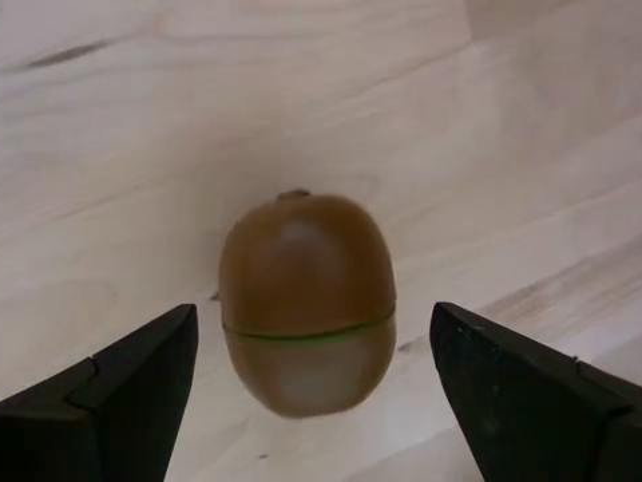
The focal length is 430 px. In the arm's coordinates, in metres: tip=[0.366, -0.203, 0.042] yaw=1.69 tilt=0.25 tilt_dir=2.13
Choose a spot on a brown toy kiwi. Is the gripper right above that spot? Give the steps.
Brown toy kiwi: pixel (306, 315)
Where the gripper would land: (303, 320)
Offset right in the image ≈ 0.001 m
Offset up in the image ≈ 0.001 m
Image right, in the arm's axes = (cos(yaw), sin(yaw)) = (cos(1.69), sin(1.69)) = (-0.119, 0.993)
Image up, in the arm's axes = (-sin(yaw), cos(yaw)) = (-0.993, -0.119)
Move = offset right · image right + offset up · image up = 0.001 · (-0.119, 0.993) + 0.001 · (-0.993, -0.119) = (-0.001, 0.001) m
New position = tip + move = (0.366, -0.203) + (-0.001, 0.001) = (0.365, -0.202) m
Distance to move = √((-0.001)² + 0.001²) = 0.001 m
Lined up (within 0.02 m)? 0.001 < 0.02, so yes
